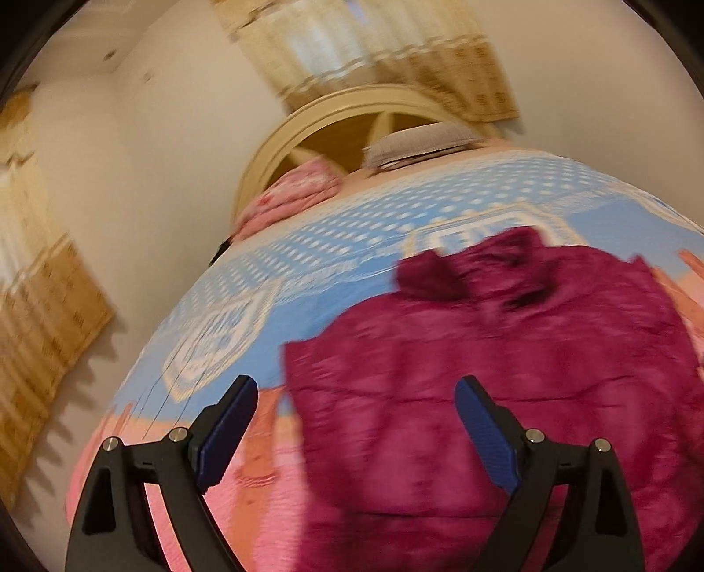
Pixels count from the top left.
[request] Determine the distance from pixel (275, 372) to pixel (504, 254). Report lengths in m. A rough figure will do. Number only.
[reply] 0.36
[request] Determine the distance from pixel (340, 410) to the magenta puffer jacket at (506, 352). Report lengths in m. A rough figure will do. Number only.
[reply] 0.17
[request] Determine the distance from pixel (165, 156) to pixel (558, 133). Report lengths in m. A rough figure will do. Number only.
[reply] 2.89
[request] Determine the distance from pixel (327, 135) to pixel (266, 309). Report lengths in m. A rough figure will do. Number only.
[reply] 1.35
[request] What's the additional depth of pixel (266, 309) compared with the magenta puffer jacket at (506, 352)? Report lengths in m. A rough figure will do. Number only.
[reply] 0.30
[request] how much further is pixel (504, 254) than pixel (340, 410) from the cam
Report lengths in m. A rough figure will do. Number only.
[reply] 0.12
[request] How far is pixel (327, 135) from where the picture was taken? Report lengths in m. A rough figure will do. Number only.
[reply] 1.41
